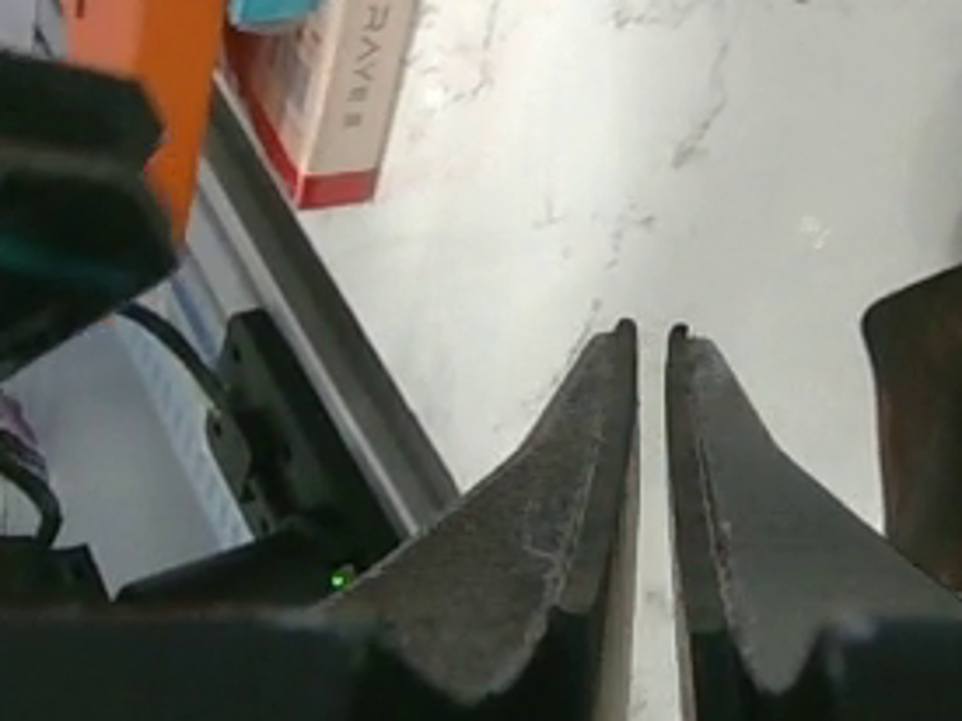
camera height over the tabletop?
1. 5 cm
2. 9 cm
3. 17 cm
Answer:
3.
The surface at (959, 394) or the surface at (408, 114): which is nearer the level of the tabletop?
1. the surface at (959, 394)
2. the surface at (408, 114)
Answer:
2.
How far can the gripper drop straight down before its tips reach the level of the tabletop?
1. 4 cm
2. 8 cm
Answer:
2.
